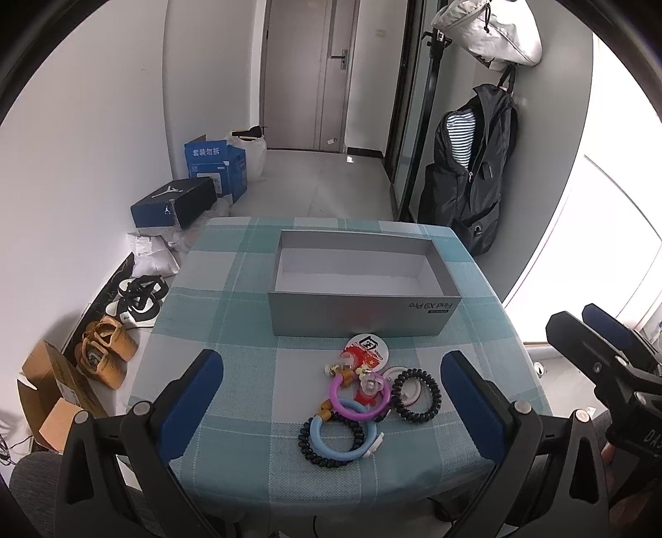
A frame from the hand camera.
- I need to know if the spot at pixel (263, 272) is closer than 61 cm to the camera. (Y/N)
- Y
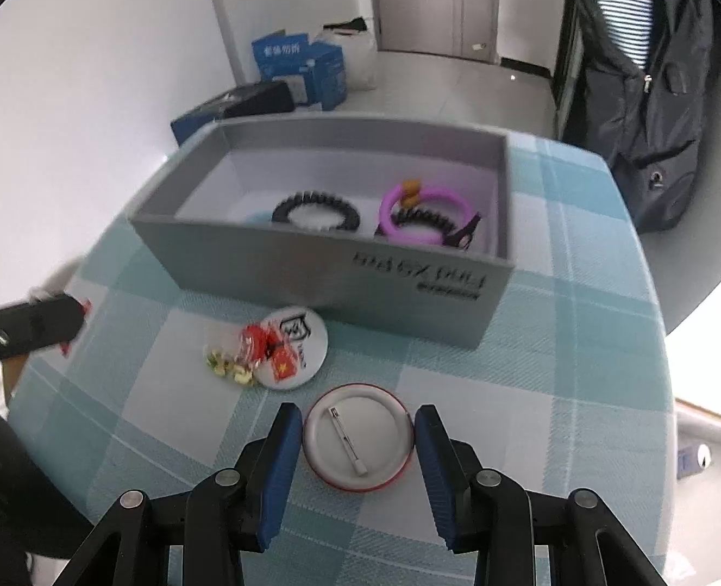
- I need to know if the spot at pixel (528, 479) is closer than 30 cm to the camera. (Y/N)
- Y
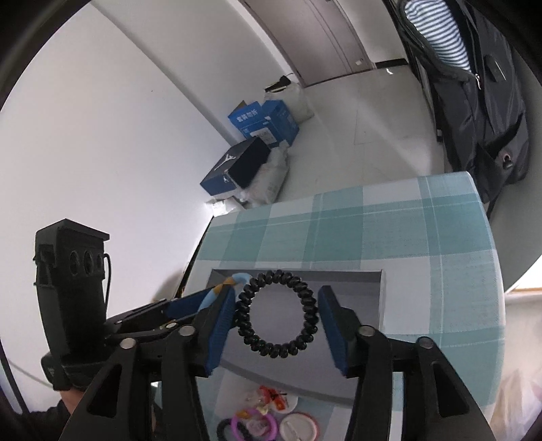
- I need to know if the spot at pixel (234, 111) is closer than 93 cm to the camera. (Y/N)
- N
